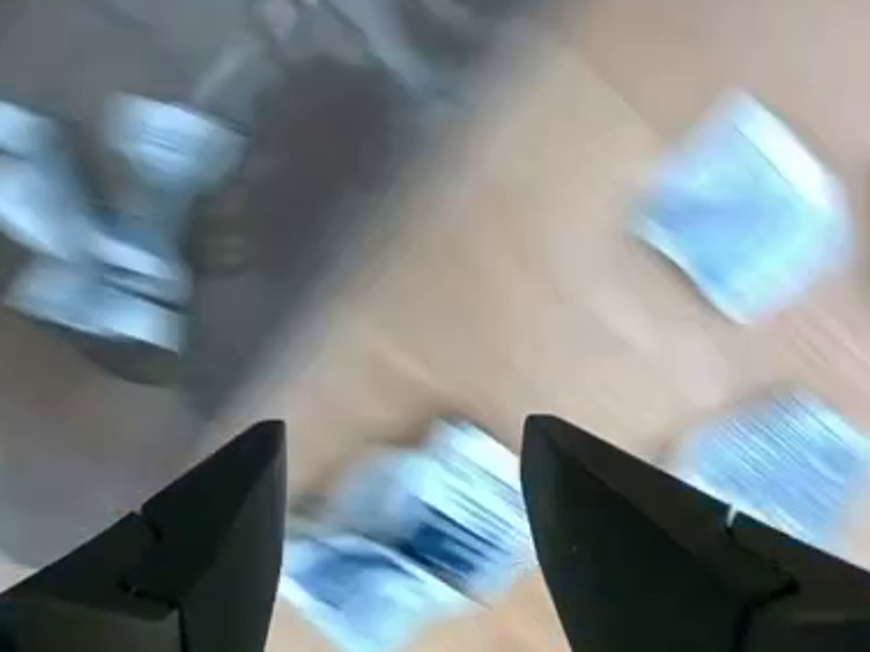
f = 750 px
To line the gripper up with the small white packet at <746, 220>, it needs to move 11 cm to the right.
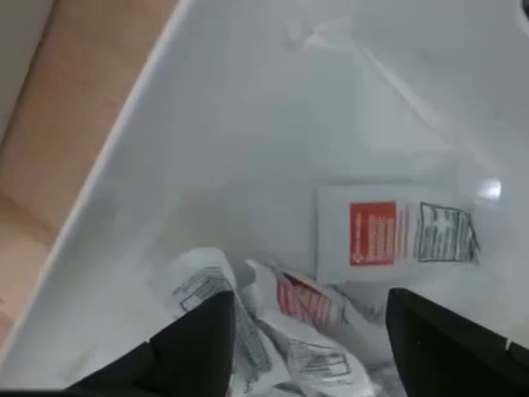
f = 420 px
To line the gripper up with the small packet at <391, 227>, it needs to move 3 cm to the right.
